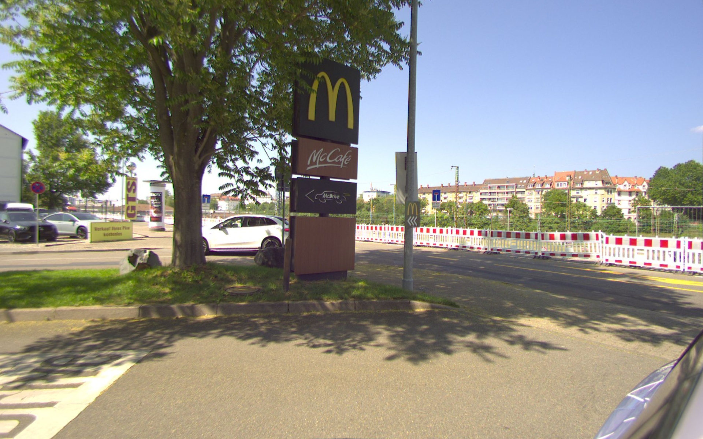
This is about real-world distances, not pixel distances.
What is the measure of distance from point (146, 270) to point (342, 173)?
424 centimetres

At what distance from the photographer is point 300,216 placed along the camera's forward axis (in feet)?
22.9

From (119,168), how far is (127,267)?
314 cm

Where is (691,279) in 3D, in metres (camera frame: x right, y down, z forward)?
(9.36, 1.68, 9.86)

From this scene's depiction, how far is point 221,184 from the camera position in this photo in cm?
795

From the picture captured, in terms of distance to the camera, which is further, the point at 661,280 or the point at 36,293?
the point at 661,280

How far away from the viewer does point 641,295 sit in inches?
323

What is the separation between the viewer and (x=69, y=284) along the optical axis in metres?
6.00

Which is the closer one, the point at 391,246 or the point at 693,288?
the point at 693,288

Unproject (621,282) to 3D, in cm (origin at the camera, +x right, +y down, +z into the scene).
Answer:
(722, 170, 954)

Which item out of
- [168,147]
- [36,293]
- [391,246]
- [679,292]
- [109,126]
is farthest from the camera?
[391,246]

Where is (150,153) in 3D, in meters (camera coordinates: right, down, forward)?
(-4.51, -1.38, 8.36)

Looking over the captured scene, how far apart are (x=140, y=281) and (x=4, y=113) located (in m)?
6.29

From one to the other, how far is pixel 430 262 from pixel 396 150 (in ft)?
23.0

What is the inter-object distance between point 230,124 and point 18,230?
20.2 meters

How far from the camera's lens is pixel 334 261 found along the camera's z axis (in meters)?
7.48

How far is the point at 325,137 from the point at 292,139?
0.70 m

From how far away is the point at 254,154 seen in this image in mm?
7945

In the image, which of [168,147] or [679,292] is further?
[679,292]

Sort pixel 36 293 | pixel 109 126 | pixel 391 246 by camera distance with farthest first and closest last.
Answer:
pixel 391 246 > pixel 109 126 > pixel 36 293

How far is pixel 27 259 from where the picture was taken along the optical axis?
44.9 feet

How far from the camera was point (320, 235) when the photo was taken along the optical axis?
23.8 feet

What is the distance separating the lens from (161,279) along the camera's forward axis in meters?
6.37
